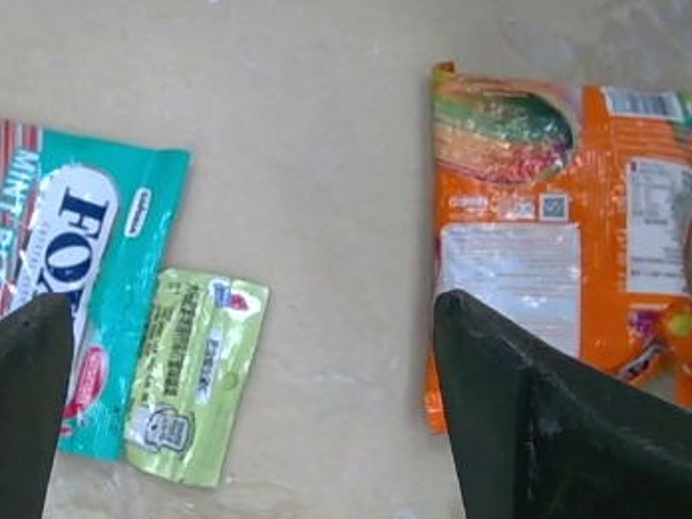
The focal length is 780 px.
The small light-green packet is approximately 4.5 centimeters in width.
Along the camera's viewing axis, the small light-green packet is 34.3 centimeters out.
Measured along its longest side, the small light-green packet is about 8.9 centimeters.
